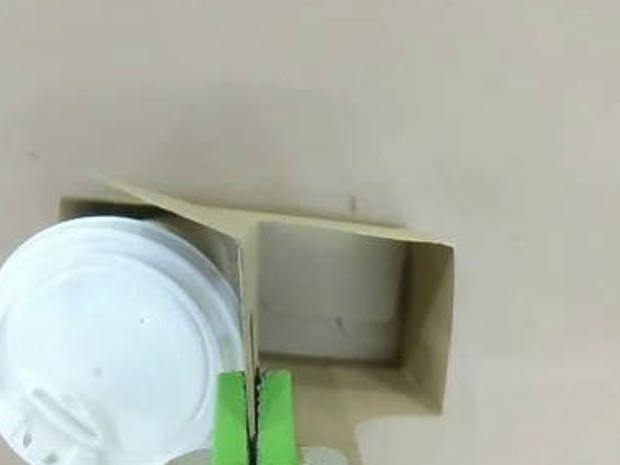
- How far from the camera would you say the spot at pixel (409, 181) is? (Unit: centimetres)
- 35.8 cm.
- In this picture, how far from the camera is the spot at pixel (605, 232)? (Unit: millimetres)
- 370 mm.
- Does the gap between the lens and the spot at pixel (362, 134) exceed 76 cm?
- No.
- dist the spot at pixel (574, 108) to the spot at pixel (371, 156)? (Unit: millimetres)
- 144 mm.
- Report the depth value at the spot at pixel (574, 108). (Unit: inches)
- 14.4 in.
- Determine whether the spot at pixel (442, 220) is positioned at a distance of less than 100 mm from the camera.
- No.
